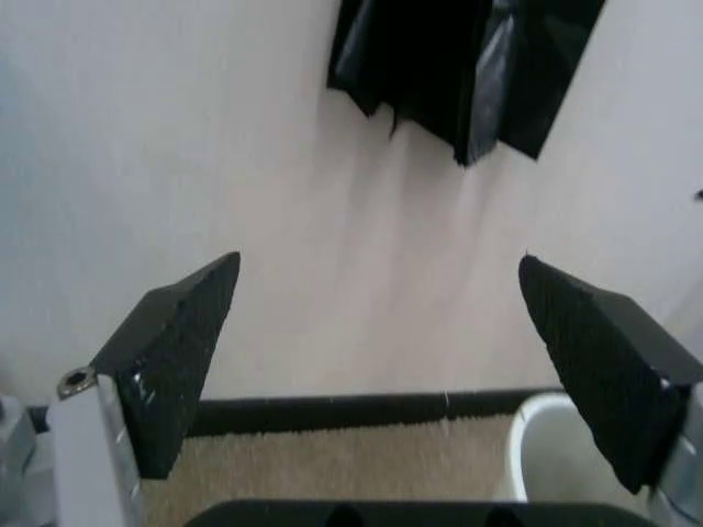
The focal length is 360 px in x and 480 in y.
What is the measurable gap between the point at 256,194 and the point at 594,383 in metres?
0.374

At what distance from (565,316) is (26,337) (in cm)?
51.5

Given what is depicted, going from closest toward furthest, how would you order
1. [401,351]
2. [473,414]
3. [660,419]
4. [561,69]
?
[660,419] < [561,69] < [401,351] < [473,414]

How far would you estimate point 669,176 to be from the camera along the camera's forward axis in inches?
25.23

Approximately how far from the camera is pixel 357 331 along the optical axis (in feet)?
1.801

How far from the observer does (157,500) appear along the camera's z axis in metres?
0.449

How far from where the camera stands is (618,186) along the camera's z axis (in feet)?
1.995

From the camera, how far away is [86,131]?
33.1 centimetres

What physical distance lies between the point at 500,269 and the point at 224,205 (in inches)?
17.54

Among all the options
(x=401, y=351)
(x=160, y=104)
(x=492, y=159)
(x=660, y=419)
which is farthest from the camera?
(x=401, y=351)

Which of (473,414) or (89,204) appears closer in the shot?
(89,204)

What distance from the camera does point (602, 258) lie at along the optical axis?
26.73 inches

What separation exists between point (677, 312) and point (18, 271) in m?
1.256

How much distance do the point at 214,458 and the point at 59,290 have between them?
10.02 inches

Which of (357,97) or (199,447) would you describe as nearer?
(357,97)

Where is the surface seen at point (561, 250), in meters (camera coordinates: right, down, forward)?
(0.374, -0.022, 0.630)

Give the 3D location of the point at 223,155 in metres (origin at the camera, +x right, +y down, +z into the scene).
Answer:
(-0.138, -0.091, 0.381)

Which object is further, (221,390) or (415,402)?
(415,402)

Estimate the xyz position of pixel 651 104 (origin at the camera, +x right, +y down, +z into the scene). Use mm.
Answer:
(470, -192, 554)

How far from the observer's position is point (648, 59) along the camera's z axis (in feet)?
1.684

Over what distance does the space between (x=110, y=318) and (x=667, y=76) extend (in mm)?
817

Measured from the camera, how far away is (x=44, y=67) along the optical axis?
11.93 inches

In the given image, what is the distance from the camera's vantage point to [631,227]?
2.191 ft
